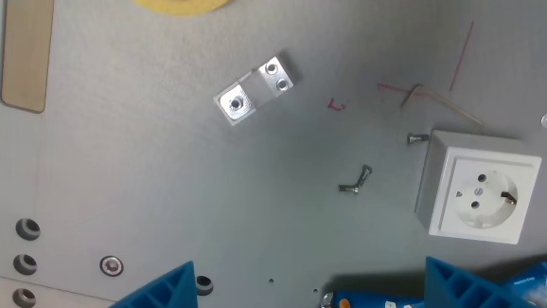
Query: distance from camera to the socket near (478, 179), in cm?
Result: 39.4
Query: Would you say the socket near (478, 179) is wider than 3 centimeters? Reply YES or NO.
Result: YES
